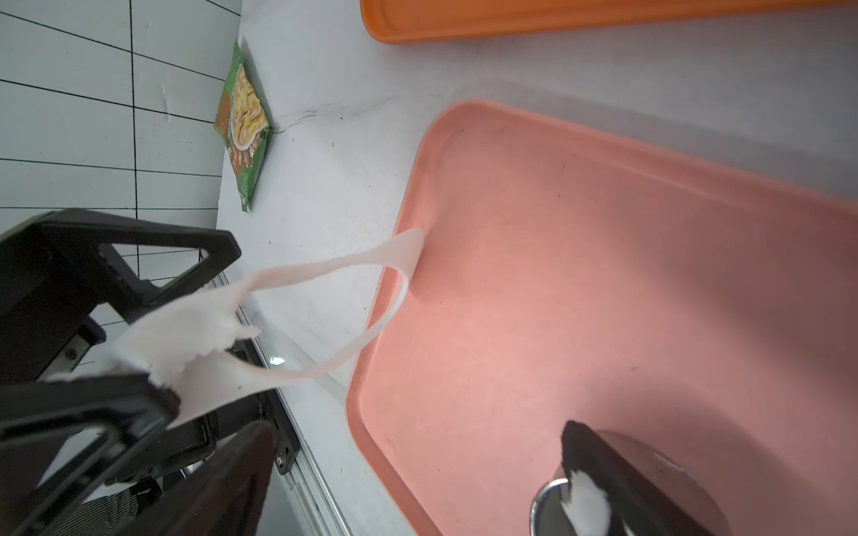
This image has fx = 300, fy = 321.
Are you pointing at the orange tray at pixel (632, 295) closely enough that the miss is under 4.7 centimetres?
Nope.

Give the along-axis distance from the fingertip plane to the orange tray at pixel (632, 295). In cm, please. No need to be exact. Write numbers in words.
Five centimetres.

